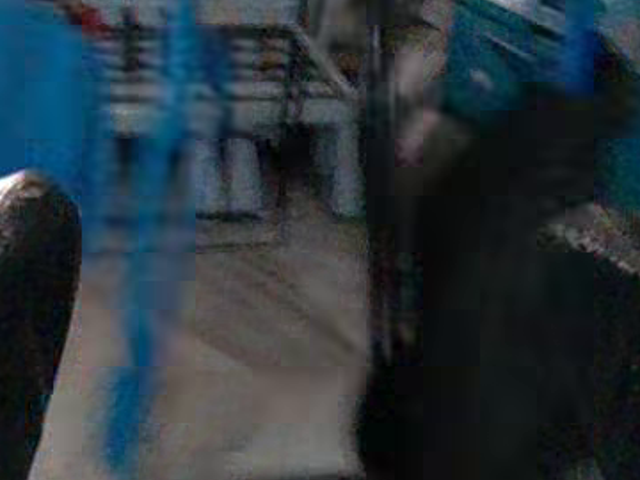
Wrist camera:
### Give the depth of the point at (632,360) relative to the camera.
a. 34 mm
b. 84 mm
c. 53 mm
b

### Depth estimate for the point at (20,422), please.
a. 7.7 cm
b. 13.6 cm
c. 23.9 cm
a

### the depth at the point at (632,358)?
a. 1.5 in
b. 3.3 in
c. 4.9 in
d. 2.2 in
b

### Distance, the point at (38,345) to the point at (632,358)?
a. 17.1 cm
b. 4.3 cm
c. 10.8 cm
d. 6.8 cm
d

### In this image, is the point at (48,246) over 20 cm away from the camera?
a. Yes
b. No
b

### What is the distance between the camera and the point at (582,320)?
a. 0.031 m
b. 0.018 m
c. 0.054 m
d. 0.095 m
d

